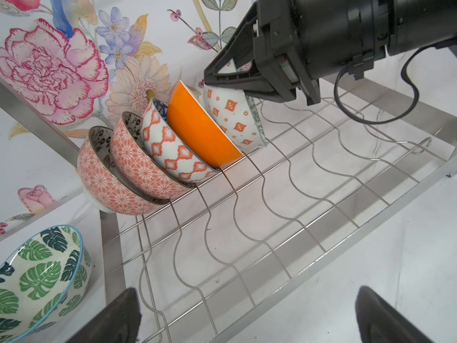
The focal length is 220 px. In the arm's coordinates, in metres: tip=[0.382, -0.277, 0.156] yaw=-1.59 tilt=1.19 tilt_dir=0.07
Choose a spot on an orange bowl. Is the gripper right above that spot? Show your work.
Orange bowl: pixel (191, 121)
Spot straight below the gripper: (285, 342)
Offset right in the picture ≈ -0.066 m
Offset up in the picture ≈ 0.167 m
Picture right, in the arm's axes = (cos(yaw), sin(yaw)) = (cos(-1.59), sin(-1.59)) = (-0.019, -1.000)
Picture up, in the arm's axes = (-sin(yaw), cos(yaw)) = (1.000, -0.019)
Move = offset right × picture right + offset up × picture up = -0.066 × (-0.019, -1.000) + 0.167 × (1.000, -0.019) = (0.168, 0.063) m
Goal = tip + move = (0.382, -0.277) + (0.168, 0.063) = (0.550, -0.214) m
Length of the move = √(0.168² + 0.063²) = 0.179 m
Lined up (within 0.02 m)? 0.179 ≥ 0.02, so no
